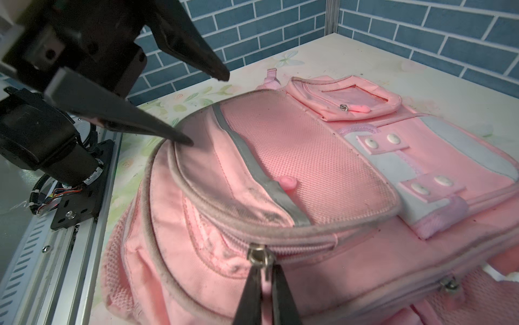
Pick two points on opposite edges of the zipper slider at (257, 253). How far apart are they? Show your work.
Real span ≈ 1.4 cm
Edges: (250, 244), (270, 268)
Span in pixels = sqrt((270 - 250)^2 + (268 - 244)^2) = 31 px
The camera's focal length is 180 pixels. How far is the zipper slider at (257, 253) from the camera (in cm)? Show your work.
Depth = focal length * real span / span in pixels = 180 * 1.4 / 31 = 8.1 cm
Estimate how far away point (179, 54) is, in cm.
16.1
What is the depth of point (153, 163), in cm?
15.6
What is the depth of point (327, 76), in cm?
46.3
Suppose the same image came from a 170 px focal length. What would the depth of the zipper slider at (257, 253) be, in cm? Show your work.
Depth = focal length * real span / span in pixels = 170 * 1.4 / 31 = 7.7 cm
